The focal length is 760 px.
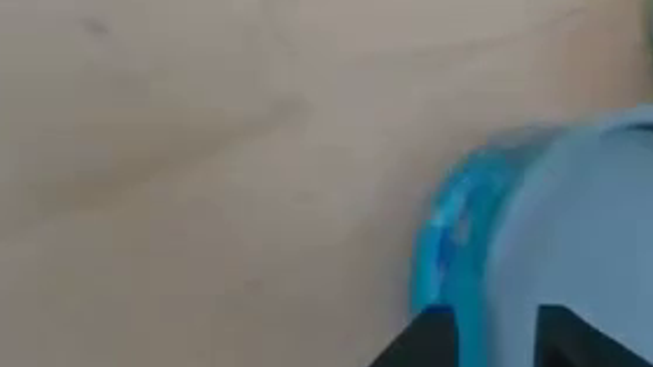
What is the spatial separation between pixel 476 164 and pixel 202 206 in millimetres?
49

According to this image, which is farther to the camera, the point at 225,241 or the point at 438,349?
the point at 225,241

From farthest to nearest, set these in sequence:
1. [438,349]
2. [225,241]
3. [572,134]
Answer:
1. [225,241]
2. [572,134]
3. [438,349]

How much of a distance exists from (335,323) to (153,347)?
0.108ft

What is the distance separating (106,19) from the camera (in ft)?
0.43

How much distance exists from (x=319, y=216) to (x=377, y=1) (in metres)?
0.04

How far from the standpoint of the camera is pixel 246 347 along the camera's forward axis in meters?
0.14

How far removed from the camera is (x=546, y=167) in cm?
11.5

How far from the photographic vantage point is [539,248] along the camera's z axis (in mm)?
117

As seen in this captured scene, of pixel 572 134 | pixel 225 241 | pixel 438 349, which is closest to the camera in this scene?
pixel 438 349

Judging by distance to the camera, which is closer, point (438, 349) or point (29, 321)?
point (438, 349)

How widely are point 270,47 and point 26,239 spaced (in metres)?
0.05

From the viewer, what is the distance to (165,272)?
13.4 centimetres

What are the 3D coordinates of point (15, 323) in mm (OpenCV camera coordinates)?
(-50, 23, 128)

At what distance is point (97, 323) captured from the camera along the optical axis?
0.431 feet

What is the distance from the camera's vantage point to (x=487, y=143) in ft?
0.47

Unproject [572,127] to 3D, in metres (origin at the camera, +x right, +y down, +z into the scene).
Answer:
(0.039, -0.009, 0.118)

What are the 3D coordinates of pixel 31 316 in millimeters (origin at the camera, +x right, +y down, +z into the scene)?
(-48, 22, 129)

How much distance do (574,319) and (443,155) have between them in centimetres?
5.4

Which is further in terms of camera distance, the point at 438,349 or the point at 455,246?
the point at 455,246

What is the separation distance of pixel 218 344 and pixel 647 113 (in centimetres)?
8.4

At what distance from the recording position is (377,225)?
0.472ft

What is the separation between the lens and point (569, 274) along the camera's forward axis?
0.12 m
